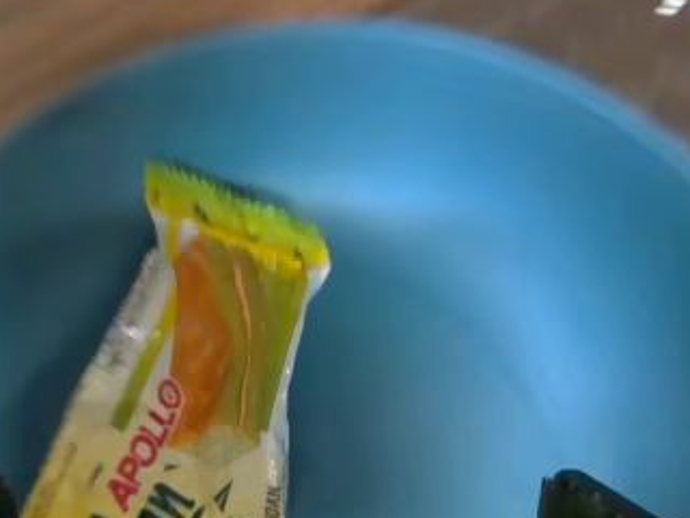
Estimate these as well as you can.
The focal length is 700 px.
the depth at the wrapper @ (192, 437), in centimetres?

15.6 cm from the camera.

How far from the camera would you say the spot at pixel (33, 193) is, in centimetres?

I'd say 15.2 cm.

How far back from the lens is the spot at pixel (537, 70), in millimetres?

Approximately 148 mm.

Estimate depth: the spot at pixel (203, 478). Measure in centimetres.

Close to 15.3 cm.

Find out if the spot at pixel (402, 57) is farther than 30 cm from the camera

nope

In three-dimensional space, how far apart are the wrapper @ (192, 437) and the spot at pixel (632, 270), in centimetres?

Somewhere around 10.2 cm.

